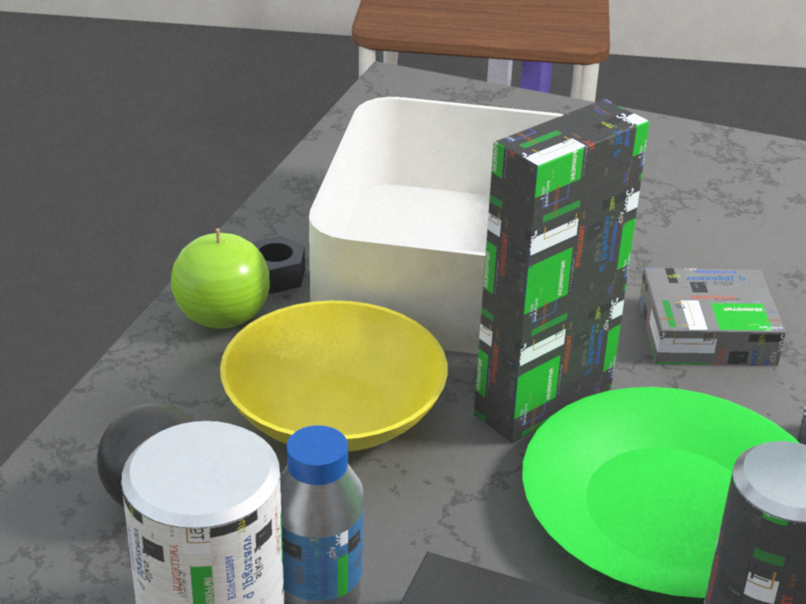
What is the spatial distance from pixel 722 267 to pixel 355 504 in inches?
16.81

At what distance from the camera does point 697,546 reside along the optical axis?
2.528 ft

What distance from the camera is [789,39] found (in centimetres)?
332.3

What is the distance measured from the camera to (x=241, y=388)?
0.848 metres

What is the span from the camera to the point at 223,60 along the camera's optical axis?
3306 mm

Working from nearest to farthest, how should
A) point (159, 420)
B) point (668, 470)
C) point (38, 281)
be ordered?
point (159, 420) < point (668, 470) < point (38, 281)

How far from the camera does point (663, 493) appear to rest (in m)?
0.805

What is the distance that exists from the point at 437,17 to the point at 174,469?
1.852 metres

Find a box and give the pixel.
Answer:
[711,317]

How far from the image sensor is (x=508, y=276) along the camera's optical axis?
2.580 ft

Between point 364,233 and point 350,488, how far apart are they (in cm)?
36.7

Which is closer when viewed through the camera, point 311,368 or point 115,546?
point 115,546

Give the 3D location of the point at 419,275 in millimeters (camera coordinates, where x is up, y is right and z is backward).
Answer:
(17, 11, -890)

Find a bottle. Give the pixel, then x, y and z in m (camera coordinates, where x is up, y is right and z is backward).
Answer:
(320, 520), at (-0.107, -0.040, -0.684)

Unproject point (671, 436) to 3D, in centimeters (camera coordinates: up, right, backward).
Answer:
(-8.2, 16.3, -84.2)

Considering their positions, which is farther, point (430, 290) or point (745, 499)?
point (430, 290)

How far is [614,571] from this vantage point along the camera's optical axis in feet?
2.403

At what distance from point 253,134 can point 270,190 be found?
195.8cm

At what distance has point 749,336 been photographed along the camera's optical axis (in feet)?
2.952
